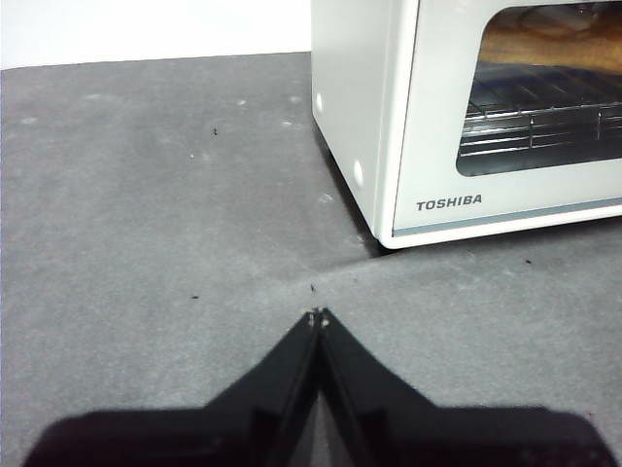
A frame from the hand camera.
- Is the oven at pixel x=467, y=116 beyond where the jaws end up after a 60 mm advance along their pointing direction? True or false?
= True.
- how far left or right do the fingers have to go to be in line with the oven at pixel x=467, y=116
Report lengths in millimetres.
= right by 79
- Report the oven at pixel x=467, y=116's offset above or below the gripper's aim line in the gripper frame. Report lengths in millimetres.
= up by 47
